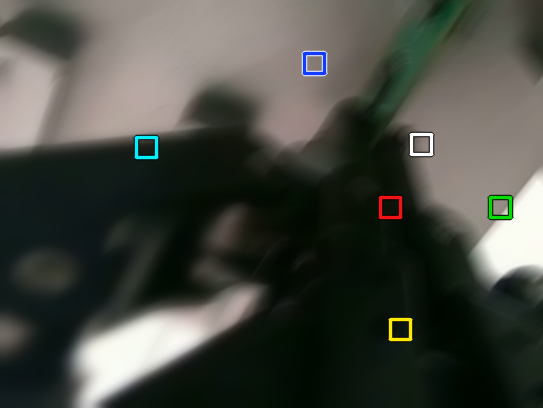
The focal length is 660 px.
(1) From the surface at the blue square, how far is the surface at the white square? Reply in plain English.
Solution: Straight line: 1.4 inches.
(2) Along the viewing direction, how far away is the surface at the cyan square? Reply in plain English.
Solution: The surface at the cyan square sits about 4.2 inches away.
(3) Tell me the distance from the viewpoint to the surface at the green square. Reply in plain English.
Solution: Estimated at 7.0 inches.
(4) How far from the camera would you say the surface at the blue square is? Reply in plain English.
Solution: The surface at the blue square sits about 6.3 inches away.
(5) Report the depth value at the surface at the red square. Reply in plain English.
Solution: Estimated at 4.8 inches.
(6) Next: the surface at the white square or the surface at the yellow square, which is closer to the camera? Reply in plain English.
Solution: The surface at the yellow square is the nearer one.
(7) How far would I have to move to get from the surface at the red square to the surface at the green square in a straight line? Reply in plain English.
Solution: Close to 2.8 inches.
